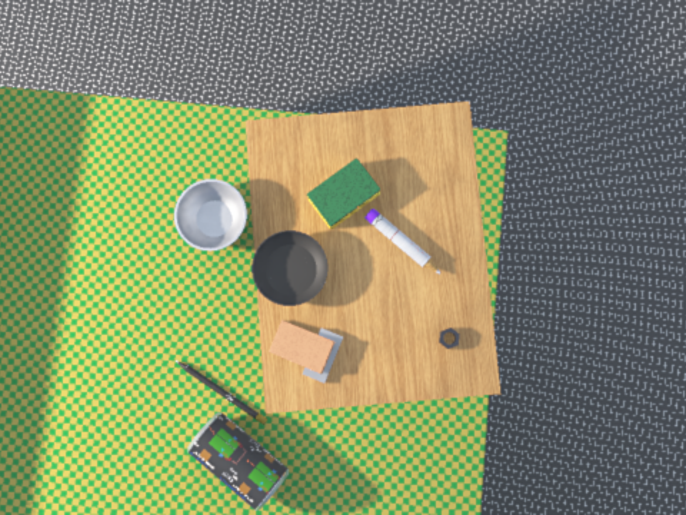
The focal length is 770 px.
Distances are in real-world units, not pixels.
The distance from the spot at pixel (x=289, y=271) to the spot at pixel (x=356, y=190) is 14.3 cm.
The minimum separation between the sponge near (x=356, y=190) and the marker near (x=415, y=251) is 1.1 cm.
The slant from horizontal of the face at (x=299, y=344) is 11°.
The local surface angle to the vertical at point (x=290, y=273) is 90°.
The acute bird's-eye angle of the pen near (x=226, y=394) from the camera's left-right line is 34°.
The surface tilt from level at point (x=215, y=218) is 0°.
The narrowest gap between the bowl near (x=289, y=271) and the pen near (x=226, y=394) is 13.5 cm.
